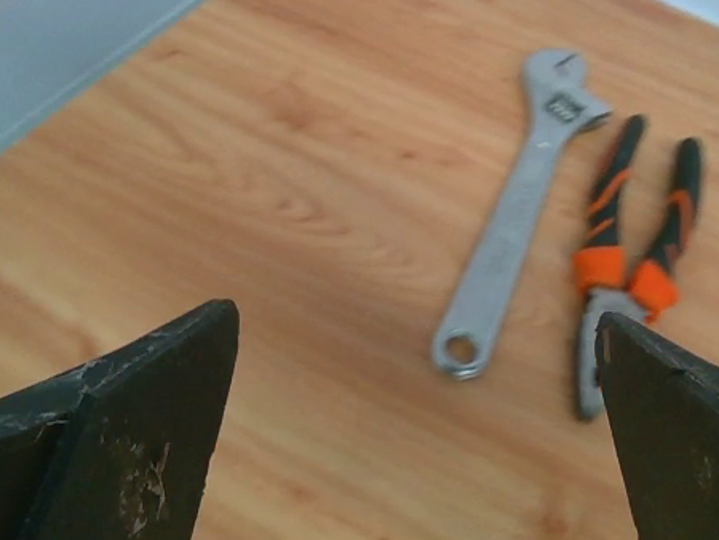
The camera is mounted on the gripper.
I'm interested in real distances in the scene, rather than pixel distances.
Q: Estimate the distance that separates pixel (x=133, y=39) and pixel (x=430, y=168). Roughly is fine. Spell it out.
A: two hundred nineteen millimetres
Q: In the actual world, pixel (x=392, y=353) is how far from pixel (x=200, y=107)? Roughly is fine. Spell it out.
A: one hundred eighty-five millimetres
Q: Measure pixel (x=355, y=510) to pixel (x=138, y=382), straight line. Roughly is fine. Spell it out.
A: one hundred seventy-one millimetres
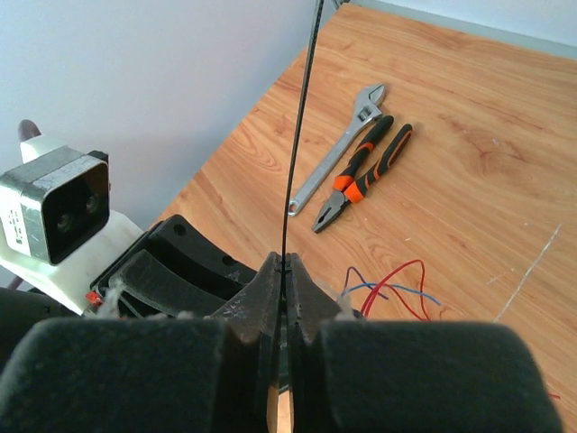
Q: Estimate the distance that separates pixel (x=73, y=255) and pixel (x=517, y=164). Roughly is fine. Spell it out.
A: four hundred fifty-one millimetres
Q: In the actual world, pixel (x=82, y=57) is how far from pixel (x=554, y=187)? Roughly is fine. Spell it out.
A: six hundred sixty-five millimetres
Q: Measure pixel (x=58, y=166) to pixel (x=154, y=288), straight line. Roughly is fine. Spell it out.
A: sixty-nine millimetres
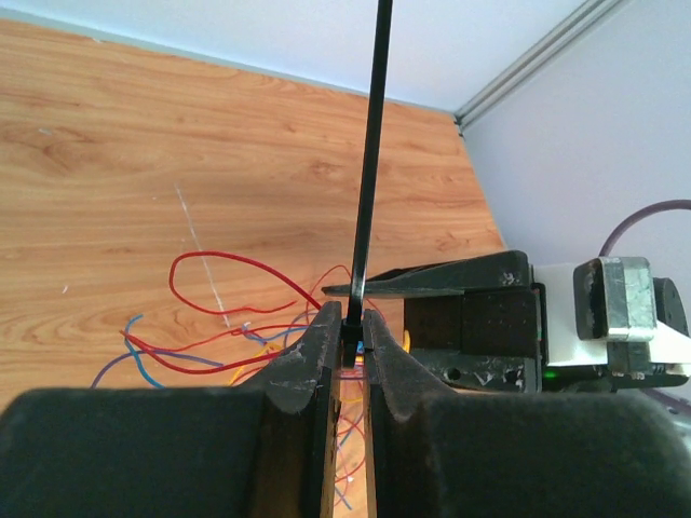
Q: Estimate the distance that separates pixel (x=581, y=281) and pixel (x=66, y=105). Roughly is fine. Spell it out.
A: four hundred ninety millimetres
Q: In the actual world, pixel (x=224, y=112) is how far from pixel (x=534, y=148)? Roughly is fine. Spell it out.
A: five hundred seventy-six millimetres
Q: Measure pixel (x=2, y=161) to pixel (x=261, y=268), straight line. Roughly is fine. Spell it out.
A: two hundred fifty-five millimetres
